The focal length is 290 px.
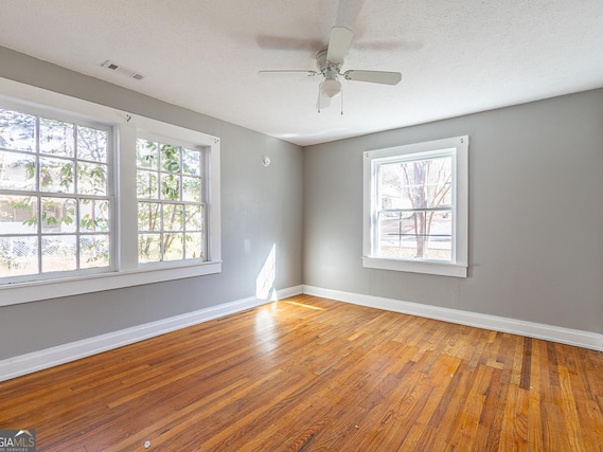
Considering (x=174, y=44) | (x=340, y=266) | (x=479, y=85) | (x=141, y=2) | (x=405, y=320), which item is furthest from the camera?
(x=340, y=266)

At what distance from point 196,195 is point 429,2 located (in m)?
3.01

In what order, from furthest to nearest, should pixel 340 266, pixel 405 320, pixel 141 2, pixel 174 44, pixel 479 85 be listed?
pixel 340 266
pixel 405 320
pixel 479 85
pixel 174 44
pixel 141 2

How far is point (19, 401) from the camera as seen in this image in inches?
79.7

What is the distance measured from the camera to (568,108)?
115 inches

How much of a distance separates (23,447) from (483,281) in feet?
13.4

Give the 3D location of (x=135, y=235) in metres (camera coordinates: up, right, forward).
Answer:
(-0.10, -1.70, 3.05)

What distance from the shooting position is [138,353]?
2781 millimetres

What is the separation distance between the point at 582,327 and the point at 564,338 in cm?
19

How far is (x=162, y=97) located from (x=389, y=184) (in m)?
3.06

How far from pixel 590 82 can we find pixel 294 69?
2.74 m

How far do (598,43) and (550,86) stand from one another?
70 cm

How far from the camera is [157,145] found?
10.9ft

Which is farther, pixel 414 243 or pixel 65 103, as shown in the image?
pixel 414 243

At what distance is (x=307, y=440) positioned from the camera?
1.65 metres

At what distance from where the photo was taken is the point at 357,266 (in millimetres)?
4467

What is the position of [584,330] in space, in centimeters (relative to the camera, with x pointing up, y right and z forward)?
(-103, 279, 283)

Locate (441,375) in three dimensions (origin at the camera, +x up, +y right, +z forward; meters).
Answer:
(-1.20, 1.13, 2.34)

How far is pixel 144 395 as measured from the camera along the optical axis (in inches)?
82.8

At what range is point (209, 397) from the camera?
6.79ft

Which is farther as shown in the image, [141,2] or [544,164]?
[544,164]

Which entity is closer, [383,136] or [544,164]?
[544,164]

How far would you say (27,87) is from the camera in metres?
2.40
